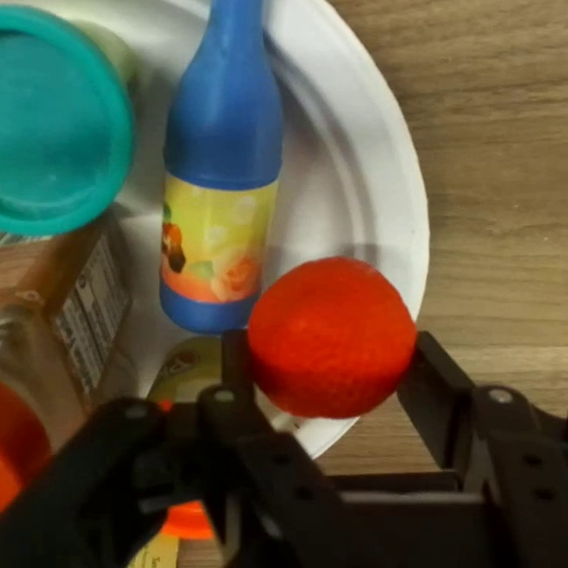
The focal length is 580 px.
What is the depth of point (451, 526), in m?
0.090
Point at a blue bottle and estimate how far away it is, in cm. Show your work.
Pixel: (225, 130)
Opposite edges: (164, 163), (280, 169)
Span in the image = sqrt((280 - 164)^2 + (169 - 163)^2) = 116 px
Real span: about 3.1 cm
Distance = focal length * real span / span in the image = 580 * 3.1 / 116 = 15.5 cm
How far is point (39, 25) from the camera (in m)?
0.119
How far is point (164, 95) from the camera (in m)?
0.178
